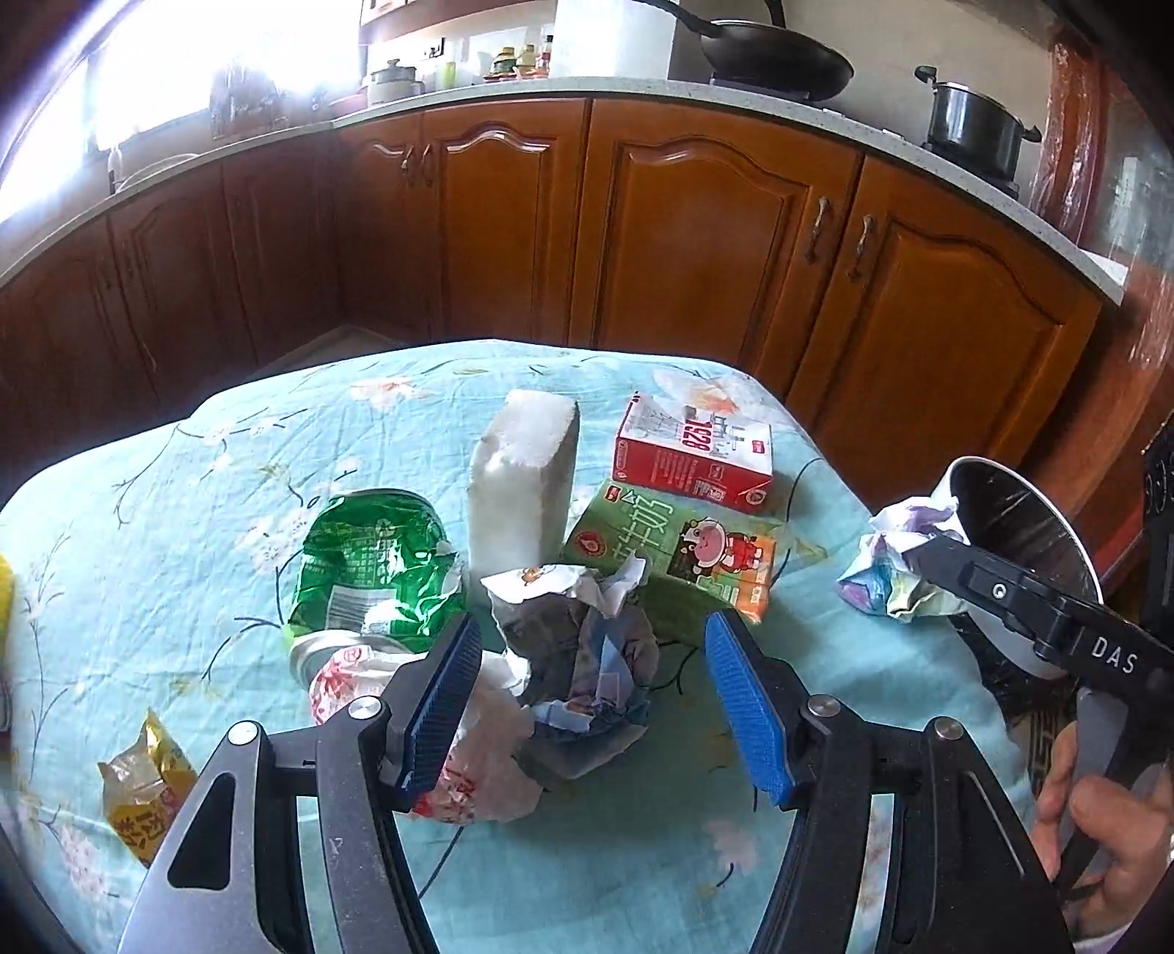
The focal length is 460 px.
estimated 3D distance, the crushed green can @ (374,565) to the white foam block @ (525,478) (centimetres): 8.3
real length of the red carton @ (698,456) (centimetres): 8.4
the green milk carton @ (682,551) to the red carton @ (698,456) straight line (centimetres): 6.3
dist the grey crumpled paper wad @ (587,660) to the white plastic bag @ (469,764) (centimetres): 4.8
